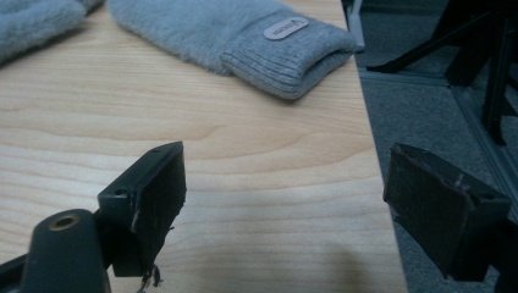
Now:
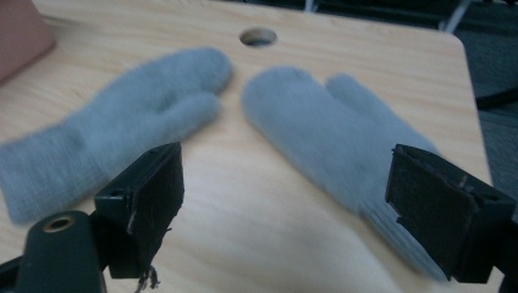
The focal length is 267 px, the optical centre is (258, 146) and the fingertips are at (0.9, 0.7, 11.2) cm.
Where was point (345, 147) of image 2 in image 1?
[201, 7]
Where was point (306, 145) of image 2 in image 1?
[166, 19]
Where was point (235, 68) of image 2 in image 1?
out of view
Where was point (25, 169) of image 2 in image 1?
out of view
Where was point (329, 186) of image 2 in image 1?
[191, 49]
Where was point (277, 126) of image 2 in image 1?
[140, 11]
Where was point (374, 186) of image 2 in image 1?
[230, 34]
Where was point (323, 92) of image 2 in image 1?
out of view
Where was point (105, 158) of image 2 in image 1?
out of view
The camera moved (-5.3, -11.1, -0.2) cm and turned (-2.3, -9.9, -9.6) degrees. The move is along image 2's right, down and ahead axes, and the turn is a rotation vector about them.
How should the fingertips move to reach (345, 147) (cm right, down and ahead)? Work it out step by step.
Same point in image 1: (201, 7)
Lens distortion: small
Corrected for the turn = (201, 7) rotated by (2.3, 9.9, 9.6) degrees = (272, -9)
Parallax in y = -9 - 147 = -156 px
Pixels from centre = -9 - 146 = -155 px
Depth = (focal length * move down - pixels from centre * move ahead) / parallax = (267 * (-11.1) - (-155) * (-0.2)) / (-156) = (-2963.7 - 31) / (-156) = -2994.7 / (-156) = 19.2 cm
Right of the camera = (x - centre x) * depth / focal length = (345 - 258) * 19.2 / 267 = 6.3 cm
Down from the camera = (y - centre y) * depth / focal length = (147 - 146) * 19.2 / 267 = 0.1 cm
From the fingertips = (right, down, depth) - fingertips = (6.3, 0.1, 19.2) - (0.9, 0.7, 11.2) = (5.4, -0.6, 8.0) cm
Between the fingers? no
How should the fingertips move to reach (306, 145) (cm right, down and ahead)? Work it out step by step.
Same point in image 1: (166, 19)
Lens distortion: small
Corrected for the turn = (166, 19) rotated by (2.3, 9.9, 9.6) degrees = (236, 1)
Parallax in y = 1 - 145 = -144 px
Pixels from centre = 1 - 146 = -145 px
Depth = (focal length * move down - pixels from centre * move ahead) / parallax = (267 * (-11.1) - (-145) * (-0.2)) / (-144) = (-2963.7 - 29) / (-144) = -2992.7 / (-144) = 20.8 cm
Right of the camera = (x - centre x) * depth / focal length = (306 - 258) * 20.8 / 267 = 3.7 cm
Down from the camera = (y - centre y) * depth / focal length = (145 - 146) * 20.8 / 267 = -0.1 cm
From the fingertips = (right, down, depth) - fingertips = (3.7, -0.1, 20.8) - (0.9, 0.7, 11.2) = (2.8, -0.8, 9.6) cm
Between the fingers? no
